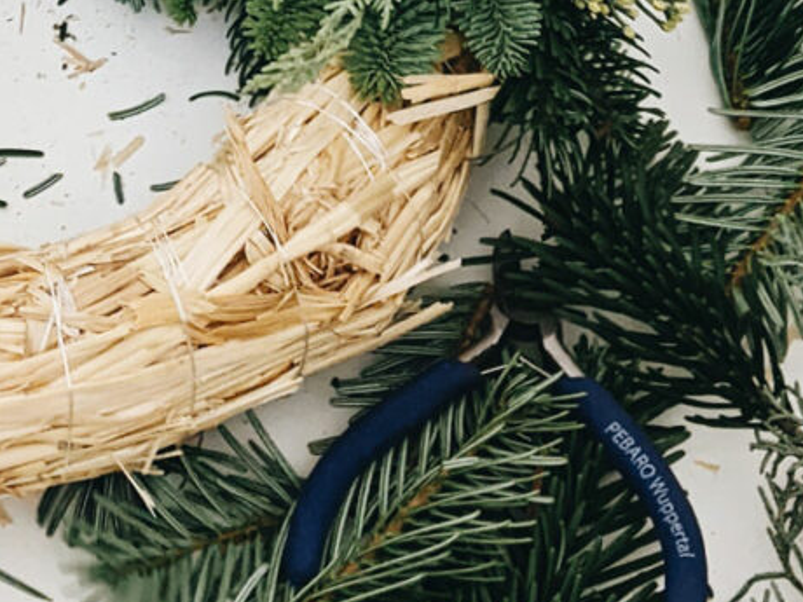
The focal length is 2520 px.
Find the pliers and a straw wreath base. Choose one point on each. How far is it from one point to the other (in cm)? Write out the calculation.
Pliers: at (456, 386), depth ≈ 62.0 cm
Straw wreath base: at (51, 316), depth ≈ 60.3 cm
Difference in the image plane ≈ 10.1 cm
Depth difference = 62.0 − 60.3 = 1.7 cm
Total distance = √(difference in the image plane² + depth difference²) = √(10.1² + 1.7²) = 10.2 cm
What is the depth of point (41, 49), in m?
0.67
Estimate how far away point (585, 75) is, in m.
0.63
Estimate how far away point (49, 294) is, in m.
0.61
